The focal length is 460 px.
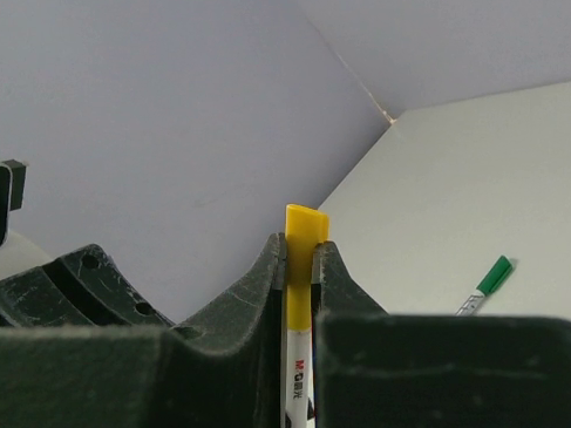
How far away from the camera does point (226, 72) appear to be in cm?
79.6

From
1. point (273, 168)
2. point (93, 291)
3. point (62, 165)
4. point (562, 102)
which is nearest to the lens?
point (93, 291)

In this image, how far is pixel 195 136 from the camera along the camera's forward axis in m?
0.786

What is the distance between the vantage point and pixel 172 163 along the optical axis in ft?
2.544

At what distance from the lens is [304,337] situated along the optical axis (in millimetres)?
157

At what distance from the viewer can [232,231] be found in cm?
82.4

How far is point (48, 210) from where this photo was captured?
71.3 centimetres

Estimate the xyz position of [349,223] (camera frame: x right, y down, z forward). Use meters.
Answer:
(0.098, 0.014, 0.694)

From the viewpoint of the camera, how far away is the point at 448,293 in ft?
1.462

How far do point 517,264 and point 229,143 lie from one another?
53.4 centimetres

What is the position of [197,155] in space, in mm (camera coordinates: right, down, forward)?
(-147, -99, 790)

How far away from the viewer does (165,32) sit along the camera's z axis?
752 millimetres

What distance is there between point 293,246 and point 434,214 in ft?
1.484

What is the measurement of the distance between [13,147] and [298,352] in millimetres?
674

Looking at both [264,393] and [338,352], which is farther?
[264,393]

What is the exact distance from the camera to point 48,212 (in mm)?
713

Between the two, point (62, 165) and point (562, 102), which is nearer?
point (562, 102)

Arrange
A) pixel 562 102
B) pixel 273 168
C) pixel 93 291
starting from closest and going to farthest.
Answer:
pixel 93 291
pixel 562 102
pixel 273 168

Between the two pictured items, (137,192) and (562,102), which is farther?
(137,192)

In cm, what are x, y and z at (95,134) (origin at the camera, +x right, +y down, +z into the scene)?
(-29.0, -12.3, 72.8)

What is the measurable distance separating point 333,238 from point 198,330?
2.048ft

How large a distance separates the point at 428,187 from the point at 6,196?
51.2 centimetres

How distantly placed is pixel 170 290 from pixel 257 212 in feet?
0.643
